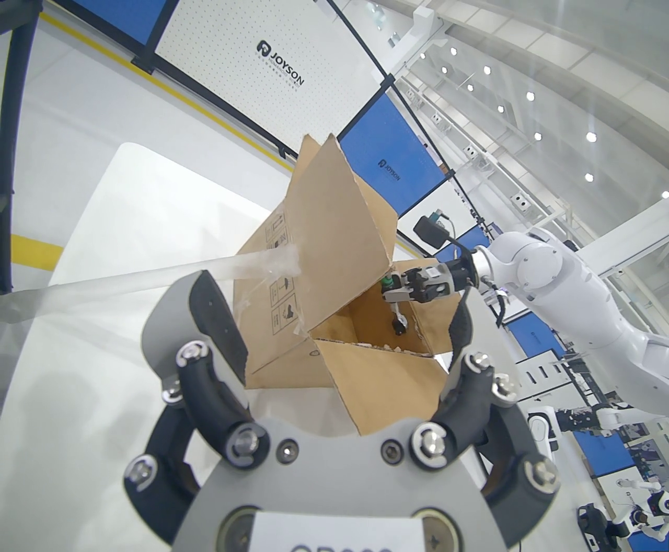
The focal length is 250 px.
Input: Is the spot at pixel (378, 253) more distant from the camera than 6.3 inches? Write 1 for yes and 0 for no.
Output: 1
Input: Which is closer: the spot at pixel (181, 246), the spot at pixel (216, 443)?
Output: spot at pixel (216, 443)
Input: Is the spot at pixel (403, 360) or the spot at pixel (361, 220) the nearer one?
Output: spot at pixel (361, 220)
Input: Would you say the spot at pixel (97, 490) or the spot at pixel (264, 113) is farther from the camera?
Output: spot at pixel (264, 113)
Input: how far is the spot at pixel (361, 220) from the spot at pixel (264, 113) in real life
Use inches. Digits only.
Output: 92.0
